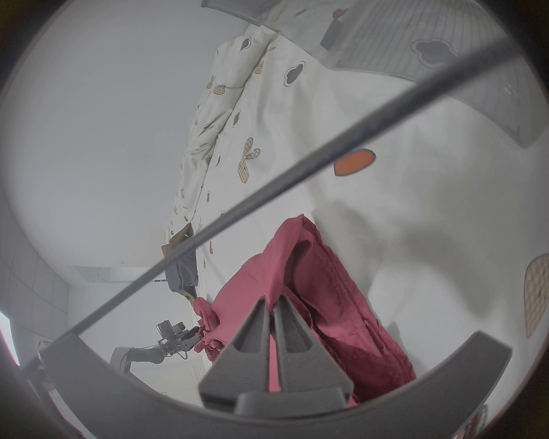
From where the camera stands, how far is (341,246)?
4.50 inches

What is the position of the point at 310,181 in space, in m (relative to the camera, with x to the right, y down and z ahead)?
(0.037, -0.038, 0.144)

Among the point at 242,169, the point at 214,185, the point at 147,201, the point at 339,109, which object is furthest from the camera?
the point at 147,201

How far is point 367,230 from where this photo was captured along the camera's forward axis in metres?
0.098

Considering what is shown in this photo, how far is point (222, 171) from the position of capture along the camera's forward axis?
0.382 meters

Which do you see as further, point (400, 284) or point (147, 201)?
point (147, 201)

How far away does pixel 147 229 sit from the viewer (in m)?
1.299

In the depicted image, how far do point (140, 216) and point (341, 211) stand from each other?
5.609ft

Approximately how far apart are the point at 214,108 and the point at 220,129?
7.4 cm

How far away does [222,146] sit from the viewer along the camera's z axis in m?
0.411

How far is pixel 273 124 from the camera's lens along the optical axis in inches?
7.87

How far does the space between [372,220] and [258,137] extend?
22.3 cm

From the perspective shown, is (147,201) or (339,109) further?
(147,201)

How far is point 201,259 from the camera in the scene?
1.817 feet

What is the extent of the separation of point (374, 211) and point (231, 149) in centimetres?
35.0

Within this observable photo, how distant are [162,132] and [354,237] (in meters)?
1.179

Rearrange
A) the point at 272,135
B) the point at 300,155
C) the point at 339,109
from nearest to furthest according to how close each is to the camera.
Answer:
the point at 339,109 < the point at 300,155 < the point at 272,135

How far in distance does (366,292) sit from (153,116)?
1.216m

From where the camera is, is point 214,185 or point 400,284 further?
point 214,185

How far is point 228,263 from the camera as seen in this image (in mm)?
318

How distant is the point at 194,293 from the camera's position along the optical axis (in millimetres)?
684

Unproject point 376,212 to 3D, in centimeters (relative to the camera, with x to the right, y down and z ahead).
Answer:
(7.3, -0.5, 9.3)

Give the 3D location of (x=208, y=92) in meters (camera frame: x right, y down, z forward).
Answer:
(-0.345, -0.664, 0.588)
